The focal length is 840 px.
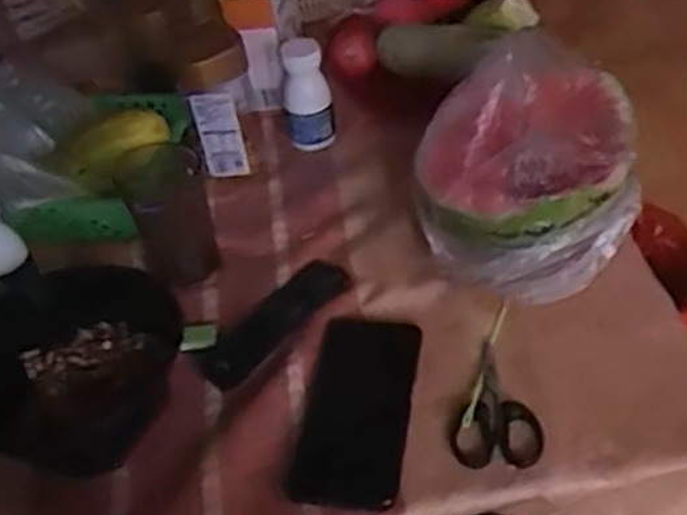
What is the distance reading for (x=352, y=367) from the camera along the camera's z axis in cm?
65.8

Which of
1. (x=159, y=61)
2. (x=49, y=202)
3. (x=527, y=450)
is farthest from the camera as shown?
(x=159, y=61)

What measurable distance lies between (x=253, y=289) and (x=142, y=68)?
38.5 centimetres

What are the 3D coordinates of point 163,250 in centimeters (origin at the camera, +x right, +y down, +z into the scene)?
(-15.3, -0.6, 71.8)

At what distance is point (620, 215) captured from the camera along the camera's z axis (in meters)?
0.624

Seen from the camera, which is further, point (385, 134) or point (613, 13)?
point (613, 13)

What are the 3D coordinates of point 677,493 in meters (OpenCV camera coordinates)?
(0.236, 0.167, 0.583)

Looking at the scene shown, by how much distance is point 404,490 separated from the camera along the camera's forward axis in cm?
57.0

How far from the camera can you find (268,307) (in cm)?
70.1

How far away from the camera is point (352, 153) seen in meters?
0.831

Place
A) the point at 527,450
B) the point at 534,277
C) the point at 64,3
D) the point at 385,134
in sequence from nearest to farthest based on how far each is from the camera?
the point at 527,450 → the point at 534,277 → the point at 385,134 → the point at 64,3

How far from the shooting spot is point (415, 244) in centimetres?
75.0

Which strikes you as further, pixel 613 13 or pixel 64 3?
pixel 613 13

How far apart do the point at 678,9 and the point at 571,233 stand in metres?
1.345

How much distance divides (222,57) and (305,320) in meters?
0.249

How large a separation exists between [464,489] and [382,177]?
329 millimetres

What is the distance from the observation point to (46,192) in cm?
74.3

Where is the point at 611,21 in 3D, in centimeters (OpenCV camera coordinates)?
(57.5, -50.7, 177.7)

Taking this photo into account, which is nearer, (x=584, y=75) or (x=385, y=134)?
(x=584, y=75)

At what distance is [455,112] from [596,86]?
119 millimetres

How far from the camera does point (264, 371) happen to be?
645 mm

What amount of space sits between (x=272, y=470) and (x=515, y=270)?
23.5 cm

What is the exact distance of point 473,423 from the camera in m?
0.596
